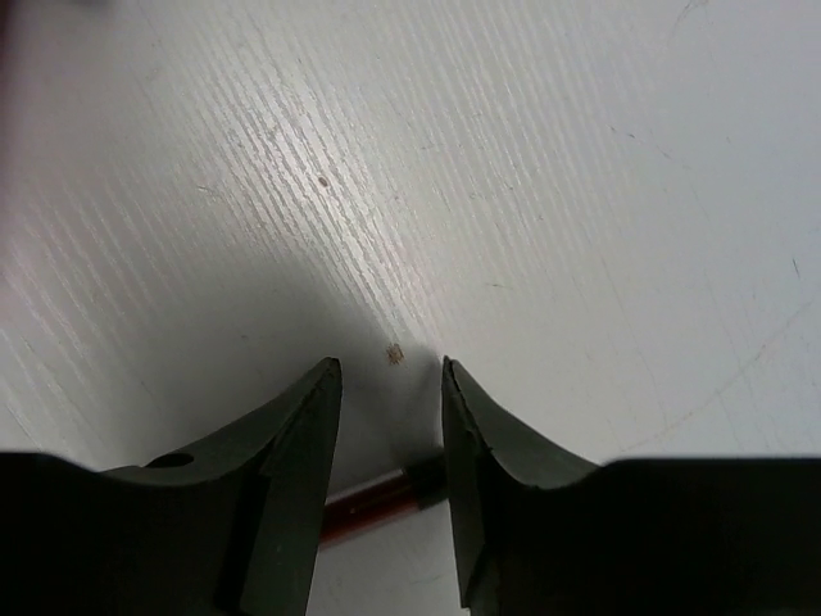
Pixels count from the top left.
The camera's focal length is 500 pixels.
Q1. How far off are the gripper fingertips from the lipstick tube located at 382,494? A rough figure will do.
A1. Distance from the claw tips to the lipstick tube located at 382,494 is estimated at 40 millimeters.

